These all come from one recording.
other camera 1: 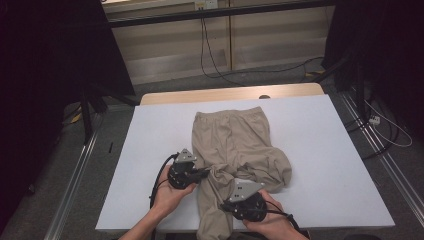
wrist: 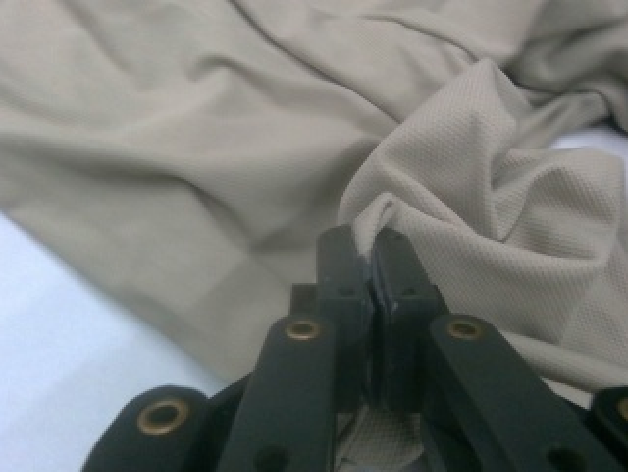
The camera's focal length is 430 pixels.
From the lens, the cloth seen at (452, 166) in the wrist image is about 11.6 cm away.
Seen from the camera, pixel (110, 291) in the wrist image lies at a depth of 11.2 cm.
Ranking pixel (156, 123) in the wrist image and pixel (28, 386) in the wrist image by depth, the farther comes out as pixel (156, 123) in the wrist image.
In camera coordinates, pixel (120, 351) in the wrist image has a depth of 11.7 cm.
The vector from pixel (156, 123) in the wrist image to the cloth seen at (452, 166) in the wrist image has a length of 9.6 cm.
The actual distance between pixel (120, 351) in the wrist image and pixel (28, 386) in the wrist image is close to 2.3 cm.
